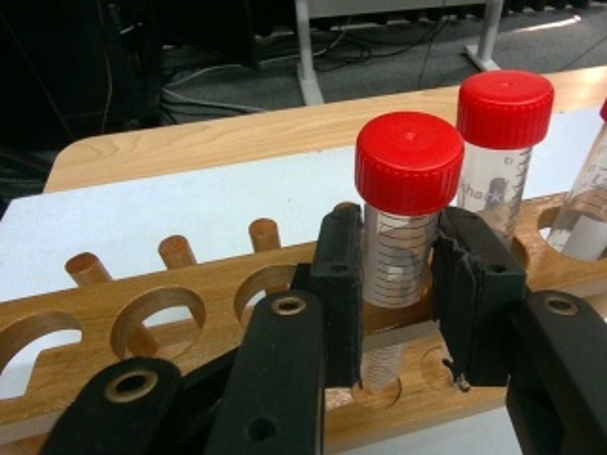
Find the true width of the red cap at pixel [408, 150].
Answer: 1.8 centimeters.
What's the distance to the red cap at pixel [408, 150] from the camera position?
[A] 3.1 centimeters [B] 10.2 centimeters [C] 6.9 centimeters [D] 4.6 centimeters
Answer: [C] 6.9 centimeters
